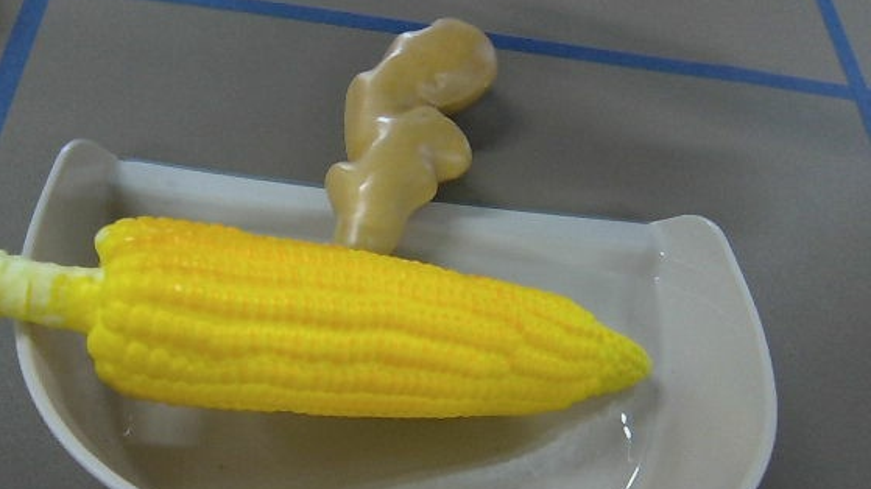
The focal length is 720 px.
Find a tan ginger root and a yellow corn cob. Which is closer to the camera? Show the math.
Tan ginger root: at (437, 69), depth ≈ 29.0 cm
Yellow corn cob: at (214, 316), depth ≈ 18.0 cm
Depths: 18.0 < 29.0
Answer: yellow corn cob
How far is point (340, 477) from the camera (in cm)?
23.1
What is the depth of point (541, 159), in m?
0.31
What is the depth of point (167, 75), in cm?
30.4
